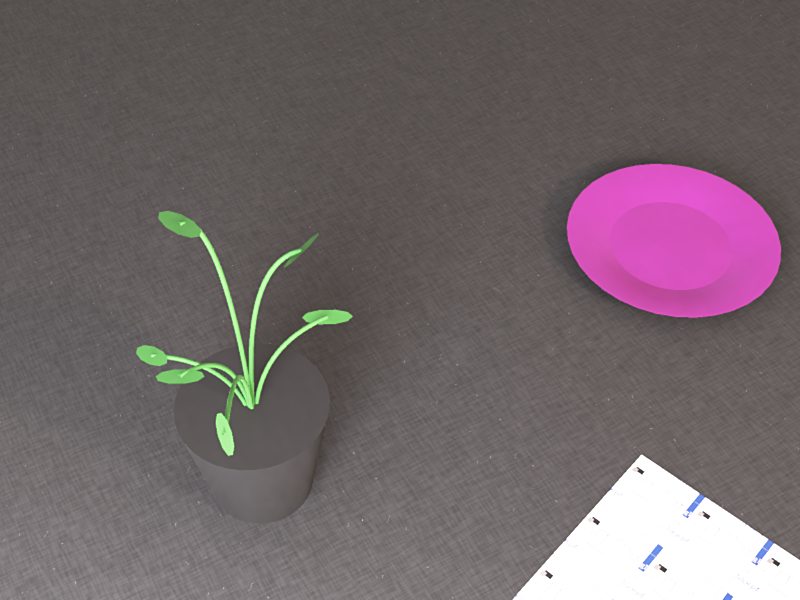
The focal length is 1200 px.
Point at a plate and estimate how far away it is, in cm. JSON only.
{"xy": [674, 240], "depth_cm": 144.3}
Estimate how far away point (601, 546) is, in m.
1.176
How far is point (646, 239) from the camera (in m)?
1.444
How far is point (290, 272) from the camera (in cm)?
140.9
